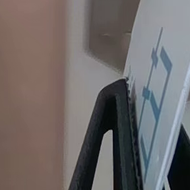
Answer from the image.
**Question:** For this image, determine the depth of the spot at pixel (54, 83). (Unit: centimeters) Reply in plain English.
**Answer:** The estimated depth of the spot at pixel (54, 83) from the camera is 42 cm.

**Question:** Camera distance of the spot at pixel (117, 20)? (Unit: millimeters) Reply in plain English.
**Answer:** The spot at pixel (117, 20) has a depth from the camera of 235 mm.

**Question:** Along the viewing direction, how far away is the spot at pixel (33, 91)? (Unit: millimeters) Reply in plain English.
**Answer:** The camera is separated from the spot at pixel (33, 91) by 455 mm.

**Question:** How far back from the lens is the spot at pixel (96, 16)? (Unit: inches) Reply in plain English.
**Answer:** The depth of the spot at pixel (96, 16) is 10 in.

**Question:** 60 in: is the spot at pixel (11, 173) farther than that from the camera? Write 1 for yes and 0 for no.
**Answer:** 0

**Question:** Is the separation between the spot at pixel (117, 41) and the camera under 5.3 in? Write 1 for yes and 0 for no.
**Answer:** 0

